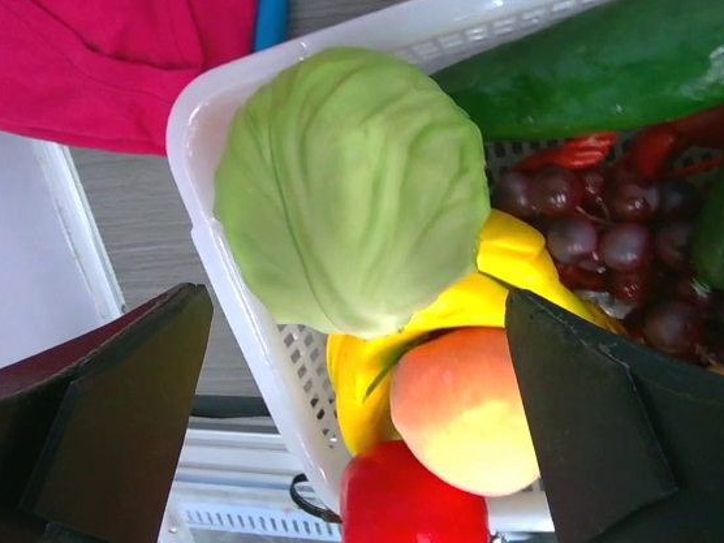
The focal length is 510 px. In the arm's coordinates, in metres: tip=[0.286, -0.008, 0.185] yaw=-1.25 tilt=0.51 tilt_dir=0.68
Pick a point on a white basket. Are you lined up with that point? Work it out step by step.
White basket: at (453, 22)
Where the gripper would land: (359, 287)
Offset right in the picture ≈ 0.021 m
Offset up in the picture ≈ 0.073 m
Picture right, in the arm's axes = (cos(yaw), sin(yaw)) = (cos(-1.25), sin(-1.25)) = (0.315, -0.949)
Picture up, in the arm's axes = (-sin(yaw), cos(yaw)) = (0.949, 0.315)
Move = offset right × picture right + offset up × picture up = 0.021 × (0.315, -0.949) + 0.073 × (0.949, 0.315) = (0.076, 0.003) m
Goal = tip + move = (0.286, -0.008) + (0.076, 0.003) = (0.362, -0.005) m
Length of the move = √(0.076² + 0.003²) = 0.076 m
Lined up (within 0.02 m)? 0.076 ≥ 0.02, so no
